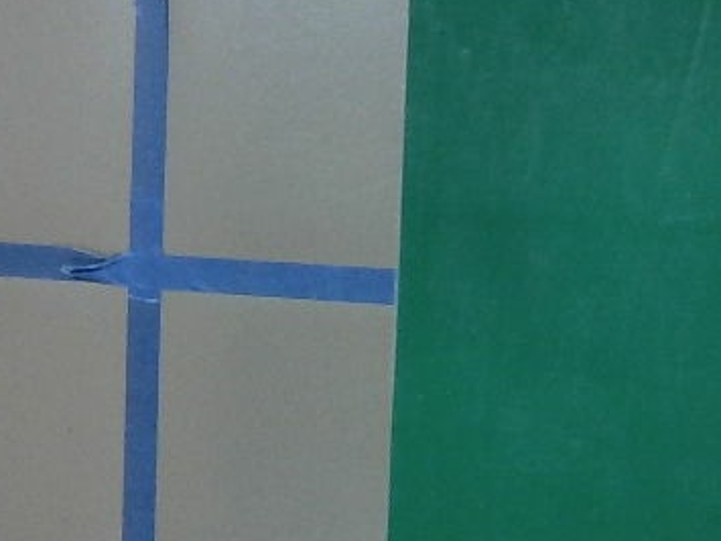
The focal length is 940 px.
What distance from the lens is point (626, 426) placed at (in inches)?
6.98

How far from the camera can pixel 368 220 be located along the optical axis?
0.260 metres

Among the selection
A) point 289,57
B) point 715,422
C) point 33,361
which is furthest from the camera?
point 33,361

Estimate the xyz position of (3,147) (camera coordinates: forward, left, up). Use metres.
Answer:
(0.288, 0.103, 0.036)

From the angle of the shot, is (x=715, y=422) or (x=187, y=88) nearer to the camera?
(x=715, y=422)

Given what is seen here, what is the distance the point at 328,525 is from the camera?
0.268 m

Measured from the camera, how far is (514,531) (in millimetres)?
183

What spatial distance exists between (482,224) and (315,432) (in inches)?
4.23

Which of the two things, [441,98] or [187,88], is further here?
[187,88]

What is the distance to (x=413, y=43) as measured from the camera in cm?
18.2

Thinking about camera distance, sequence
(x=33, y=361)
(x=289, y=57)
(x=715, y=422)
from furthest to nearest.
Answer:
(x=33, y=361), (x=289, y=57), (x=715, y=422)

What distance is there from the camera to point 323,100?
0.262 meters

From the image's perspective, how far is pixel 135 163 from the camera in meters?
0.277

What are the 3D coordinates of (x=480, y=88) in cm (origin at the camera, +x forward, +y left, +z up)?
(18.0, -2.3, 3.5)

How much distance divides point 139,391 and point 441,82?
145 mm

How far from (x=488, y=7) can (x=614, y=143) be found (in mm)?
36

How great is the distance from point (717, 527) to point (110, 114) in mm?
197

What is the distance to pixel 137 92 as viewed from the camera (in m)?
0.275

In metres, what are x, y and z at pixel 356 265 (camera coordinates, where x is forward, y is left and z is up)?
(0.262, 0.001, 0.001)

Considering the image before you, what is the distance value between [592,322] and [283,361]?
4.45 inches

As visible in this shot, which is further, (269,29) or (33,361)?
(33,361)

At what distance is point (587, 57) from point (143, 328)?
0.158m

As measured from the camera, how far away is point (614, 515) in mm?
179
